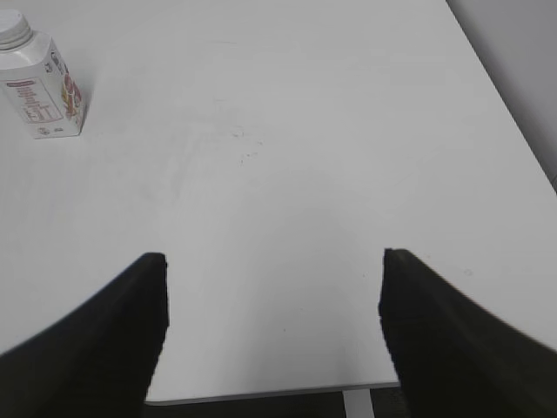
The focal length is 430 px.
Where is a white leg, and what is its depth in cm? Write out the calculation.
Pixel: (357, 405)
Opposite edges: (345, 406), (372, 402)
Size in pixels = sqrt((372 - 345)^2 + (406 - 402)^2) = 27 px
Physical size: about 2.0 cm
Depth = focal length * physical size / size in pixels = 430 * 2.0 / 27 = 31.9 cm
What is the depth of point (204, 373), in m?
0.324
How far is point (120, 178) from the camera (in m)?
0.434
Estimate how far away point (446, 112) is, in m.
0.493
